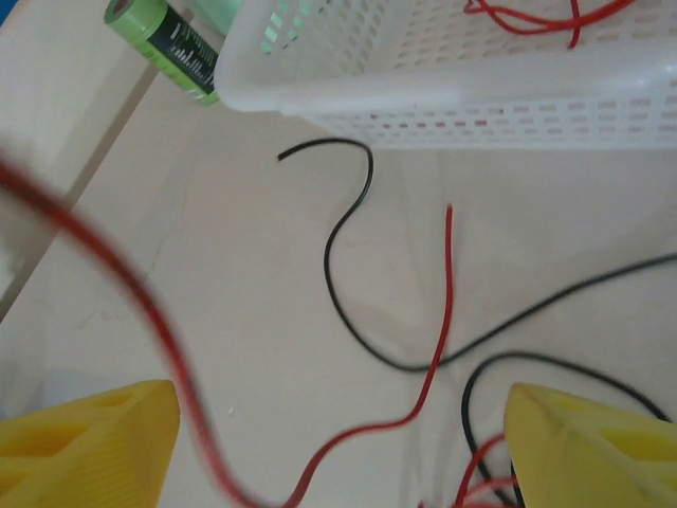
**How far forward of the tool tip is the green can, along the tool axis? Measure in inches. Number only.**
13.0

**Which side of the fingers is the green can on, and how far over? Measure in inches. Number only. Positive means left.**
5.8

